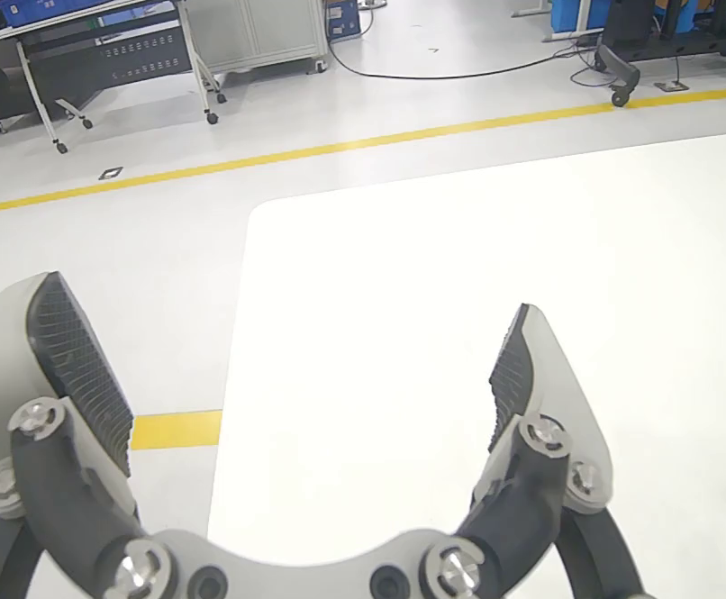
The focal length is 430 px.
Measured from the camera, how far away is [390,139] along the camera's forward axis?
6.762ft

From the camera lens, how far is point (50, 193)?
209.7cm

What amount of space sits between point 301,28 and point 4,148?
89.13 inches

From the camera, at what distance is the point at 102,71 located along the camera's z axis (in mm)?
2560

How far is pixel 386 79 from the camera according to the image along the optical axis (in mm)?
2581

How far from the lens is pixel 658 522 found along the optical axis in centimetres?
25.6

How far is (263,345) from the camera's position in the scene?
1.188ft

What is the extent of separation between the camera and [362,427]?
307 mm

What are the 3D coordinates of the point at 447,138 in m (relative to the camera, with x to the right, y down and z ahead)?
(0.384, -0.737, 2.005)

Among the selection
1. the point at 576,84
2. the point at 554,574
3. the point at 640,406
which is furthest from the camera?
the point at 576,84

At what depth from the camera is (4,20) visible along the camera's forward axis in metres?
2.162

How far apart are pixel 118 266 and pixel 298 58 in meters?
2.135

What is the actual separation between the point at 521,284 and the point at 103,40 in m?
3.205

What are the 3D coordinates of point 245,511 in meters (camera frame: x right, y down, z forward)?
(-0.076, 0.138, 0.273)

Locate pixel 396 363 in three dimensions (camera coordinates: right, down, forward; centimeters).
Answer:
(2.6, 4.9, 34.1)

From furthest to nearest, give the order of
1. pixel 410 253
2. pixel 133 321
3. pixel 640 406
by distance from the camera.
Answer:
pixel 133 321 → pixel 410 253 → pixel 640 406

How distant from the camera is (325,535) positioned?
0.861ft

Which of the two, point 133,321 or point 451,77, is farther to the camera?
point 451,77

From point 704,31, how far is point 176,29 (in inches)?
113.16

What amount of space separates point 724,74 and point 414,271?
8.698 feet

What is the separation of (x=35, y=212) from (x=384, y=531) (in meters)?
2.455

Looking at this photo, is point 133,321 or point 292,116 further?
point 292,116

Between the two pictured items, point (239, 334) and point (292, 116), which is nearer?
point (239, 334)
